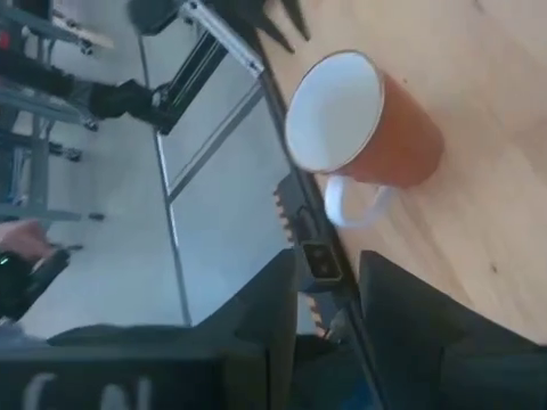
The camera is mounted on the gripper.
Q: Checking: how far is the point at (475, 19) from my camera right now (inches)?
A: About 12.6in.
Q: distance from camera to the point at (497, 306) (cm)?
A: About 27.5cm.
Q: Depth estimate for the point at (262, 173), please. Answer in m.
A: About 1.966m.
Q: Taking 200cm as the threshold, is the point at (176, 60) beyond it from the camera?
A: Yep.
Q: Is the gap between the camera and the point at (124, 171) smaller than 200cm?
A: Nope.
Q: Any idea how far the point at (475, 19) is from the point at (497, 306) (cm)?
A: About 25.2cm.
